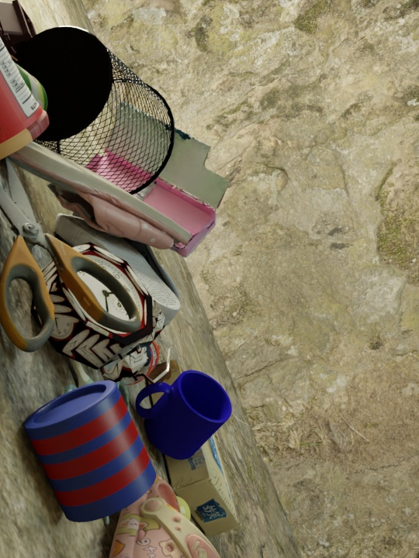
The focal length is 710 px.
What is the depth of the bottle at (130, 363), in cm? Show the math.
Edges: (101, 374), (161, 356)
Physical size across the line of sight: about 7.7 cm
Apparent size = sqrt((161 - 101)^2 + (374 - 356)^2) = 63 px
Depth = focal length * physical size / apparent size = 710 * 7.7 / 63 = 86.8 cm
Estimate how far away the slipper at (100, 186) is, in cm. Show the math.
Edges: (18, 150), (191, 237)
Physical size across the line of sight: about 22.6 cm
Apparent size = sqrt((191 - 18)^2 + (237 - 150)^2) = 194 px
Depth = focal length * physical size / apparent size = 710 * 22.6 / 194 = 82.7 cm
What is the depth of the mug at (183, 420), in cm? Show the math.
Edges: (214, 379), (151, 443)
Physical size across the line of sight: about 11.4 cm
Apparent size = sqrt((214 - 151)^2 + (443 - 379)^2) = 90 px
Depth = focal length * physical size / apparent size = 710 * 11.4 / 90 = 89.9 cm
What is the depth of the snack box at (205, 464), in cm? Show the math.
Edges: (161, 380), (227, 532)
Physical size across the line of sight: about 23.9 cm
Apparent size = sqrt((227 - 161)^2 + (532 - 380)^2) = 166 px
Depth = focal length * physical size / apparent size = 710 * 23.9 / 166 = 102.2 cm
